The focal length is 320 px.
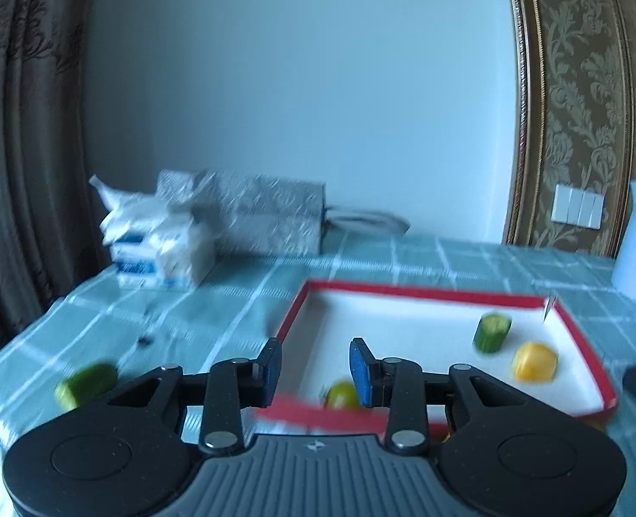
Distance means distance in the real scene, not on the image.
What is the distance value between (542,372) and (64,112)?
4.124 feet

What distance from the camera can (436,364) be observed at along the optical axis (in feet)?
0.910

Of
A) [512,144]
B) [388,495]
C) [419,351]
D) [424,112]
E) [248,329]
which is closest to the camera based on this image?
[388,495]

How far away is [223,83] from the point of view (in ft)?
2.300

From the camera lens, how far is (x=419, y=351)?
0.296m

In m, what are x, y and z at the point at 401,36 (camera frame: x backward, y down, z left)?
(-0.592, -0.518, -0.193)

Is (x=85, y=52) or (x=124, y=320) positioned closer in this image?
(x=124, y=320)

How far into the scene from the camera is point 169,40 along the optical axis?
26.20 inches

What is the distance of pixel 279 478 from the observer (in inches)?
1.88

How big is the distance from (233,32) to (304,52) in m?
0.201

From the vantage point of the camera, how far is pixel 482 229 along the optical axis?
2.388ft

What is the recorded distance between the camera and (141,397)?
0.248 ft

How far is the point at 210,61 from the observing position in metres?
0.682

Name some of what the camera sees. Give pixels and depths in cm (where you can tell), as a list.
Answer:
- tissue pack (161, 249): 38.2 cm
- green-yellow round fruit (340, 395): 20.9 cm
- small black ring (143, 340)
- cucumber stub (491, 332): 27.2 cm
- red tray (412, 293): 35.5 cm
- grey patterned bag (259, 219): 49.9 cm

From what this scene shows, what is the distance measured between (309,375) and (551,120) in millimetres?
736

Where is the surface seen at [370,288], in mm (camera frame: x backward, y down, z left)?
(-364, 35, -60)

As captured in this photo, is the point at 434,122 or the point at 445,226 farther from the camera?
the point at 445,226

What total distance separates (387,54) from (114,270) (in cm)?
71.9
